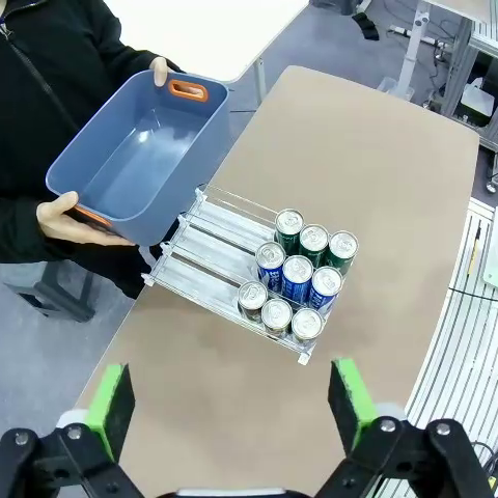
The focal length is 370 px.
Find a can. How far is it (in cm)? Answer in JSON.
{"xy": [298, 269], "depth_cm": 61.6}
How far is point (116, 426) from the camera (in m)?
0.114
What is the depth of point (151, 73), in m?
0.599
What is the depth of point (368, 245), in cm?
76.7
